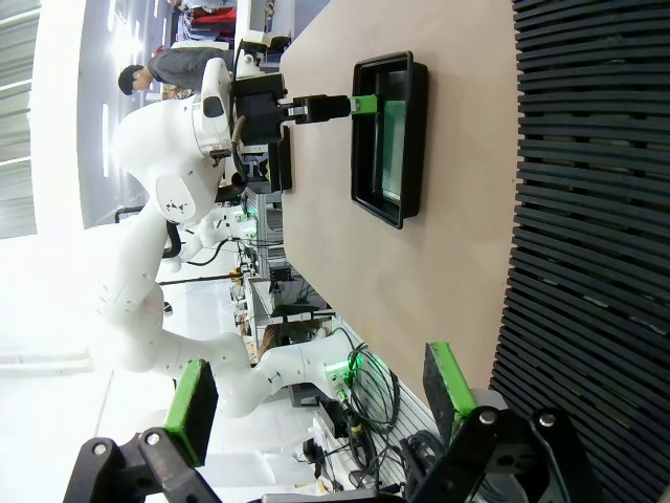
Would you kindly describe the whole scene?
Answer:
The view, which appears turned on its side, shows a tan tabletop in a bright workspace, where a white robot arm with a black gripper reaches into a dark rectangular container holding something green. A dark slatted surface lies along one edge, and the camera's own green-tipped gripper fingers are in the foreground. More robotic equipment, cables and a person can be seen in the background.
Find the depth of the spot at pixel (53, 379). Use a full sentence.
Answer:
Seen from the camera, the spot at pixel (53, 379) lies at a depth of 341.8 cm.
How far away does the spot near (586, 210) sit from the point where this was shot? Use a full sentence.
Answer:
The spot near (586, 210) appears at a camera distance of 19.3 cm.
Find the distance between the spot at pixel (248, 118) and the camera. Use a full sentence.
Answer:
The spot at pixel (248, 118) has a depth from the camera of 42.8 cm.
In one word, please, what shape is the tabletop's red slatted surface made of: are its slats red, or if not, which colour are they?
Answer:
Black
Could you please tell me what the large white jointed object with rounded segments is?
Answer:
It is a robot arm.
